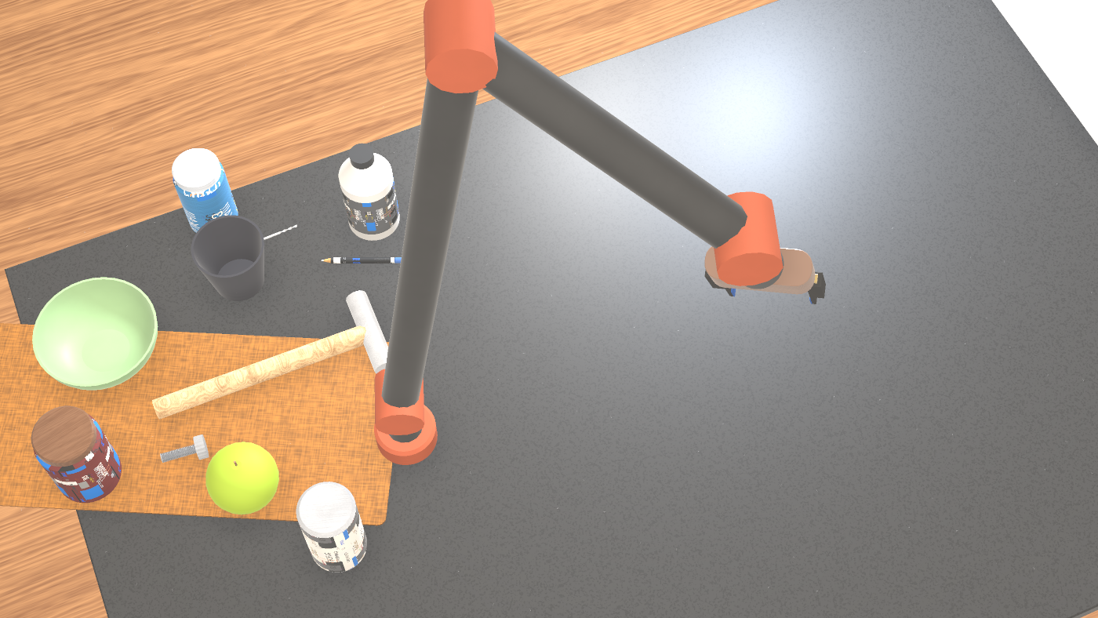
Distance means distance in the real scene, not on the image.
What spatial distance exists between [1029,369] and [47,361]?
47.67 inches

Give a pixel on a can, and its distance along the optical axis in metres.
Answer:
(332, 526), 1.684 metres

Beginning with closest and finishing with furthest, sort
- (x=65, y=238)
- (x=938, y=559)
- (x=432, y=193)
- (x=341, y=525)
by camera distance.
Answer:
(x=432, y=193) < (x=341, y=525) < (x=938, y=559) < (x=65, y=238)

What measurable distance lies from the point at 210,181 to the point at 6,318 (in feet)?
3.067

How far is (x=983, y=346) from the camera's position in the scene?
192.6 centimetres

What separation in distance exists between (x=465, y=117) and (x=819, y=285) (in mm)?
412

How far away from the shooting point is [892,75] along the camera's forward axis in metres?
2.131

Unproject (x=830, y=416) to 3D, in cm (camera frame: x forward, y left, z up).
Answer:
(188.1, -34.5, -13.2)

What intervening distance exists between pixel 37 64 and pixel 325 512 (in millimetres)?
1596

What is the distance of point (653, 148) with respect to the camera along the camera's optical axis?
1.269m

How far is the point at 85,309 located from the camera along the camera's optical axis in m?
1.934

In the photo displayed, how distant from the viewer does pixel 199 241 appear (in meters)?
1.922

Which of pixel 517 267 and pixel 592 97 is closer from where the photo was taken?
pixel 517 267

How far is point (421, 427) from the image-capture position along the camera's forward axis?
5.812ft

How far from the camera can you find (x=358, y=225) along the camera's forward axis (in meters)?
1.980

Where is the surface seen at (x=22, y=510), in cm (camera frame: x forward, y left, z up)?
(249.5, 85.4, -32.6)

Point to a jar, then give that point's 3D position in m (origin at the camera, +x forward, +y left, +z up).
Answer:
(202, 187), at (1.908, 0.430, 0.151)

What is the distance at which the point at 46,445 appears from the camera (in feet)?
5.687

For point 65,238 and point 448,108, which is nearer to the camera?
point 448,108
